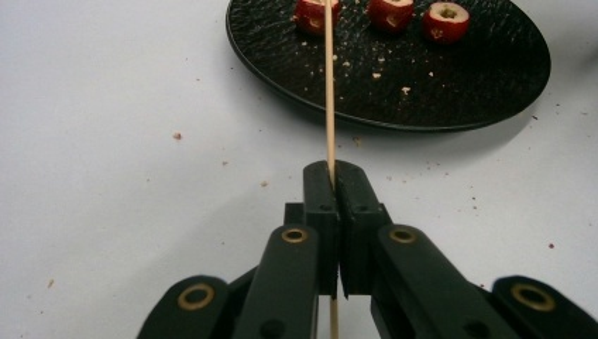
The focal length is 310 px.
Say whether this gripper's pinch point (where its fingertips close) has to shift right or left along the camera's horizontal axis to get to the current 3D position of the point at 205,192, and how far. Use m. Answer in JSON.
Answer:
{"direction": "left", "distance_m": 0.054}

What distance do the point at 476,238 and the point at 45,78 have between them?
0.843 feet

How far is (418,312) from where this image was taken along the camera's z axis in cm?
5.2

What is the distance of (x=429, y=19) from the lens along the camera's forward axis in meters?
0.20

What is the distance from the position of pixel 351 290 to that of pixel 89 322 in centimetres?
10.0

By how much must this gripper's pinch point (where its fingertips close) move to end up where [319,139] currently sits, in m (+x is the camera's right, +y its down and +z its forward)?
(0.001, -0.024, 0.055)

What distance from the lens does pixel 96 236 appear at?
0.13 metres

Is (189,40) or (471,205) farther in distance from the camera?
(189,40)

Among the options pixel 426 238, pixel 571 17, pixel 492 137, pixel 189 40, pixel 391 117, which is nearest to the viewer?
pixel 426 238

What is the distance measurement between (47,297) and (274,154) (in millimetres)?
110

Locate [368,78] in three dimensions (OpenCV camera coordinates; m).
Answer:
(0.042, -0.055, 0.186)

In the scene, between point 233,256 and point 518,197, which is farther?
point 518,197

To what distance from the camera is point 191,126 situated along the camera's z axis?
170 mm

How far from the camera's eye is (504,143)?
0.568 ft

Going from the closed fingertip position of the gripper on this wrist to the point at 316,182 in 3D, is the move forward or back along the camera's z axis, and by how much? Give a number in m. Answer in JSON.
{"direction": "back", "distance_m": 0.022}

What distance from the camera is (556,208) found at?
5.89 inches

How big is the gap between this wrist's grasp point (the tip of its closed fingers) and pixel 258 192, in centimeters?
4.5

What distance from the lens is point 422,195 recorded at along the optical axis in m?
0.15

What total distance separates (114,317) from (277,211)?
74 mm

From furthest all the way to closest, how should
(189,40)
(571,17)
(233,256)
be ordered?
(571,17), (189,40), (233,256)

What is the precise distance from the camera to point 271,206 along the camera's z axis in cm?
14.3

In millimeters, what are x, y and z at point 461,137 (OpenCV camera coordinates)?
(93, -18, 175)

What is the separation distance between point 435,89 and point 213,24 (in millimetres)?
165

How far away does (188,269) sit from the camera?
0.410 ft

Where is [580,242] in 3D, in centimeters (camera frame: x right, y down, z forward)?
(12.9, 3.3, 14.0)

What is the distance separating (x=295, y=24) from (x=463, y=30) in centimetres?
11.3

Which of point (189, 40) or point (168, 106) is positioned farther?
point (189, 40)
